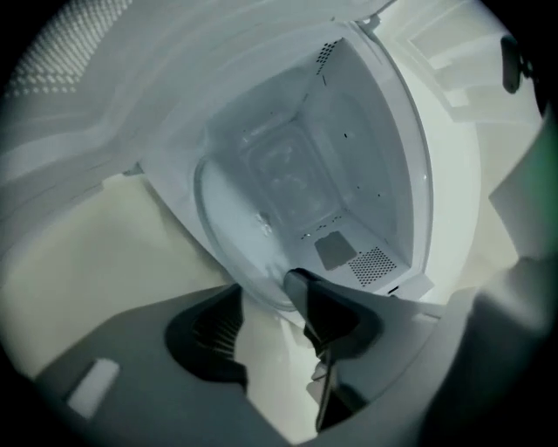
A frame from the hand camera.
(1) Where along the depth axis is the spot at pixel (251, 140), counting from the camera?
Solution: 26.2cm
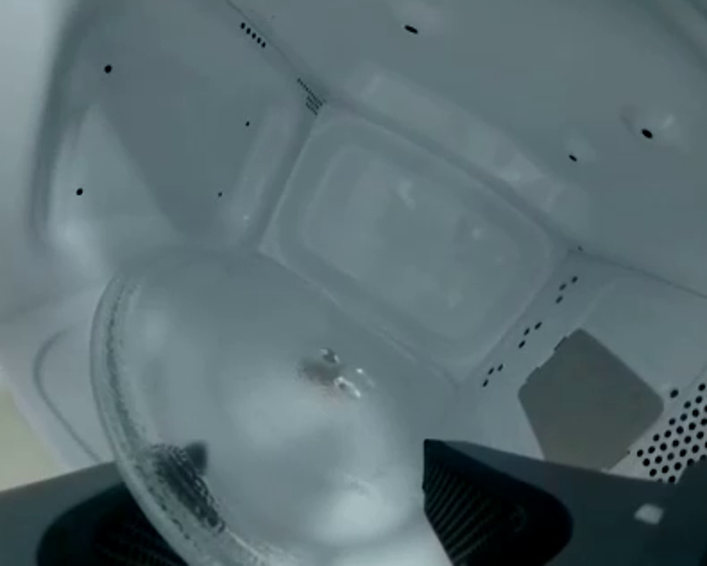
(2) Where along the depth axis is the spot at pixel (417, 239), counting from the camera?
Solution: 26.7cm
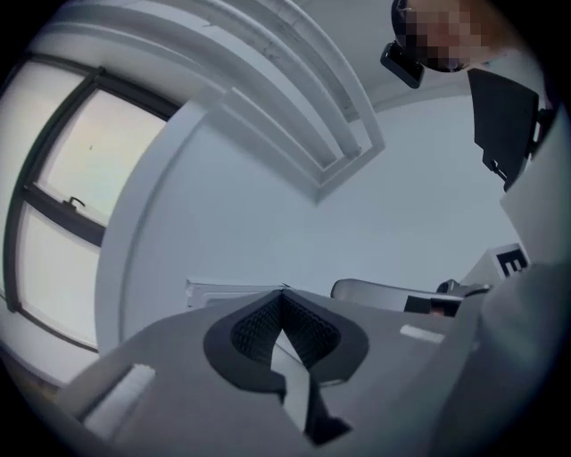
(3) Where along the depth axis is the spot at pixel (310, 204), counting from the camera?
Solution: 97.8cm
